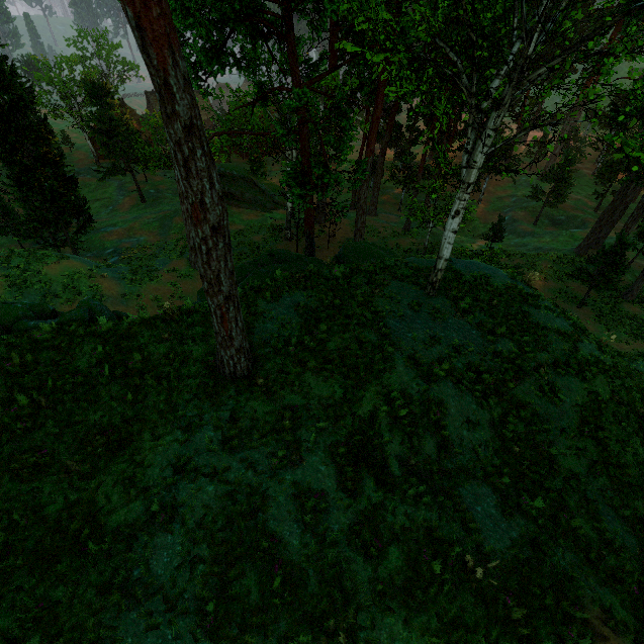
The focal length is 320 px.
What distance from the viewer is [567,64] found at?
694 cm

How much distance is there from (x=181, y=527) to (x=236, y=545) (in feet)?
4.03

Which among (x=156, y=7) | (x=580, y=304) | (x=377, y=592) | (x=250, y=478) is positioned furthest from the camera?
(x=580, y=304)

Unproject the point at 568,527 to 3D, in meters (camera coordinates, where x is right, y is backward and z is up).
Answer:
(6.71, -8.79, -5.59)

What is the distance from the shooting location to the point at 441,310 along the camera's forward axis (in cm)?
1247

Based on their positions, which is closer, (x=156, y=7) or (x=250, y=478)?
(x=156, y=7)

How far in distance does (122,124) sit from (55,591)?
4932 centimetres

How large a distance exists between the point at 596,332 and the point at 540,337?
16.1 metres

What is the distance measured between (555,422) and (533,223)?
132ft

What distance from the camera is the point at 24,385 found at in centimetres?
864

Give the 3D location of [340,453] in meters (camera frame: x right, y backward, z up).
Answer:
(0.45, -8.00, -3.26)

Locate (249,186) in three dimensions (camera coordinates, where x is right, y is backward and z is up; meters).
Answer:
(-9.35, -41.48, 17.34)

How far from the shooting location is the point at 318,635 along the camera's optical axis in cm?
558

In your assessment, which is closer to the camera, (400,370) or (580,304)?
(400,370)

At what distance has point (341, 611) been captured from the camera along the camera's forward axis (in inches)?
229

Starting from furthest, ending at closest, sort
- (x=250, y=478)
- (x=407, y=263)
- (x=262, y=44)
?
(x=262, y=44), (x=407, y=263), (x=250, y=478)

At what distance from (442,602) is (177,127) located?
971 cm

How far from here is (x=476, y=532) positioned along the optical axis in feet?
24.9

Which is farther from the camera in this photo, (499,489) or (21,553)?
(499,489)

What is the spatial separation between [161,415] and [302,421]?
12.1 ft

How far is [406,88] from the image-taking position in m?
7.76

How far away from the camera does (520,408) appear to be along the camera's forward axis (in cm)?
1045

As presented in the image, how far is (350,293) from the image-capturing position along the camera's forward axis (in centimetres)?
1259
